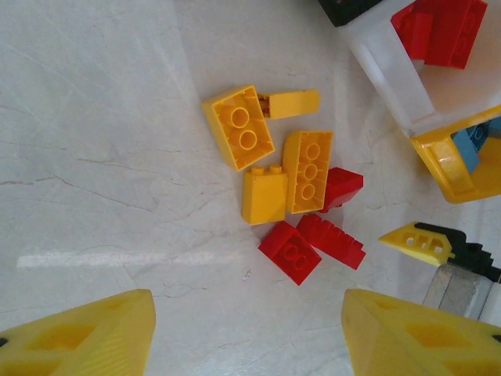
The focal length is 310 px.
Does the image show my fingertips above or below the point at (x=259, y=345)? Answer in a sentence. The fingertips appear above the point at (x=259, y=345) in the image.
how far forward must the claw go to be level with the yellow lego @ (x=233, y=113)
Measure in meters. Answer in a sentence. The forward offset of the yellow lego @ (x=233, y=113) from the gripper's fingertips along the tool axis is 0.132 m.
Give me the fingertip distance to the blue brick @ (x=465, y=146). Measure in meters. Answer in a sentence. The blue brick @ (x=465, y=146) sits 0.314 m from the gripper's fingertips.
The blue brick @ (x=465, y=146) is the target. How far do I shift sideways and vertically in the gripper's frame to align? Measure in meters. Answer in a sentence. The alignment correction needed for the blue brick @ (x=465, y=146) in the tool frame is 0.219 m to the right and 0.023 m down.
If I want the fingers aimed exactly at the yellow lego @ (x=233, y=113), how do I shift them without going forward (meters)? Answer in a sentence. Lining the jaws up with the yellow lego @ (x=233, y=113) requires a translation of 0.008 m to the left and 0.029 m up.
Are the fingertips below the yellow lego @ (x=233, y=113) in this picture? Yes.
